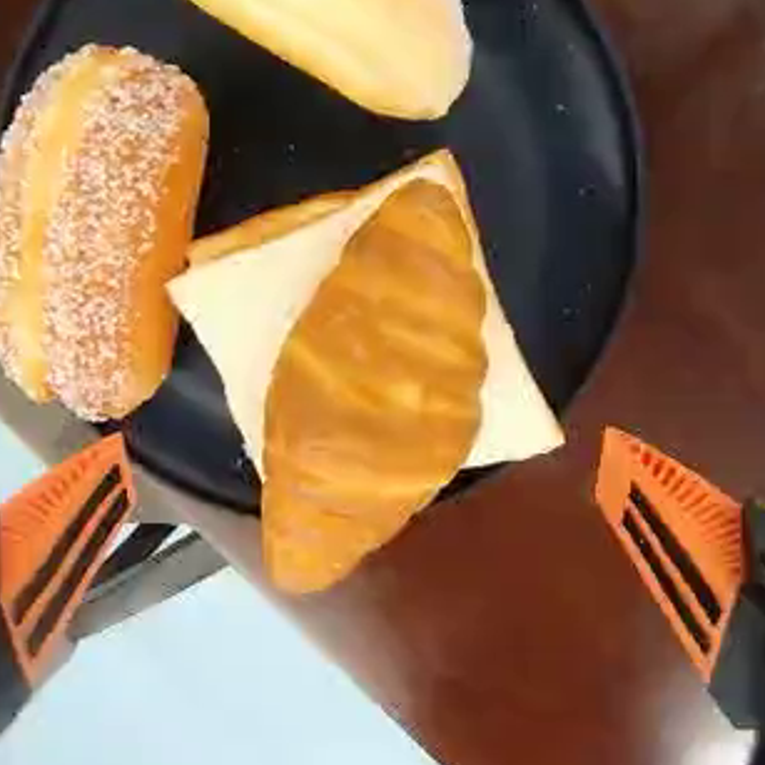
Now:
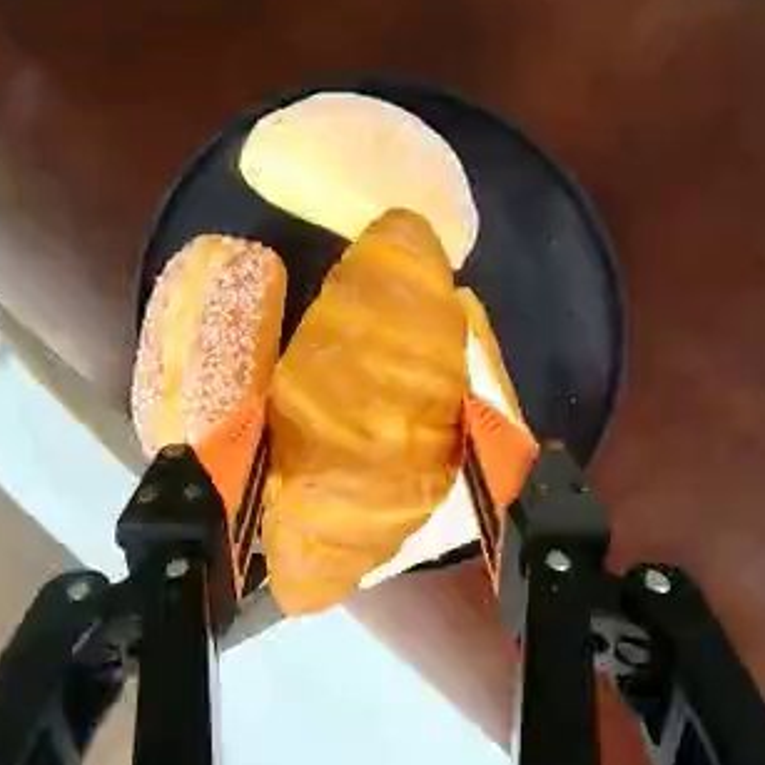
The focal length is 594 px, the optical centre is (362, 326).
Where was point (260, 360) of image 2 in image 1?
[167, 221]
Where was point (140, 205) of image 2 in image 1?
[20, 22]
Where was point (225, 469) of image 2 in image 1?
moved
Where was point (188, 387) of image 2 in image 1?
[55, 245]
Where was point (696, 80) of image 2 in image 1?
out of view
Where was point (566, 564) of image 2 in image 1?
on the gripper
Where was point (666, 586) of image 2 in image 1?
on the gripper
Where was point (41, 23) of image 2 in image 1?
out of view
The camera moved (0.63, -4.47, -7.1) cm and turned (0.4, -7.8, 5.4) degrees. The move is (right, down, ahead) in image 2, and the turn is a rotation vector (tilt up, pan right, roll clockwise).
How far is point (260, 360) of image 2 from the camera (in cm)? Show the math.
Match in image 1: (167, 221)
Lens distortion: small
With the camera's turn undone = (167, 221) rotated by (-0.4, 7.8, -5.4) degrees = (245, 243)
Shift in y = 243 − 360 = -117 px
Pixels from centre = 243 − 326 = -83 px
Depth = (focal length × move down − pixels from centre × move ahead) ÷ shift = (594 × (-4.47) − (-83) × (-7.1)) ÷ (-117) = (-2655.18 − 589.3) ÷ (-117) = -3244.48 ÷ (-117) = 27.7 cm
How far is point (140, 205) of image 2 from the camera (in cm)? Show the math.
Match in image 1: (20, 22)
Lens distortion: small
With the camera's turn undone = (20, 22) rotated by (-0.4, 7.8, -5.4) degrees = (97, 75)
Shift in y = 75 − 205 = -130 px
Pixels from centre = 75 − 326 = -251 px
Depth = (focal length × move down − pixels from centre × move ahead) ÷ shift = (594 × (-4.47) − (-251) × (-7.1)) ÷ (-130) = (-2655.18 − 1782.1) ÷ (-130) = -4437.28 ÷ (-130) = 34.1 cm
